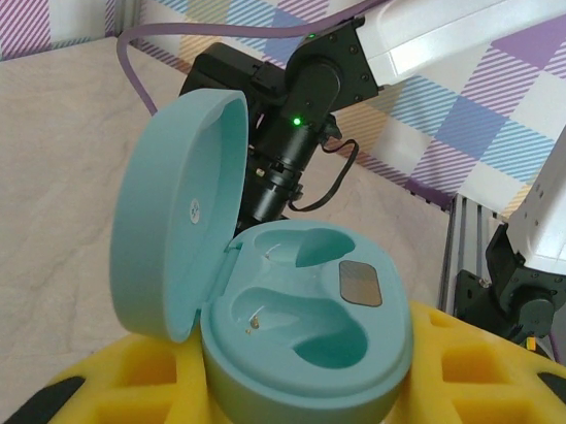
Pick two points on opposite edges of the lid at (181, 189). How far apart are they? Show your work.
Physical size ~ 4.3 cm
Endpoints: (148, 333), (205, 89)
Apparent size = sqrt((205 - 148)**2 + (333 - 89)**2) = 251 px
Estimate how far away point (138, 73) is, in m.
0.70
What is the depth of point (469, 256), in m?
0.61
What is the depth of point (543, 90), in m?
0.62
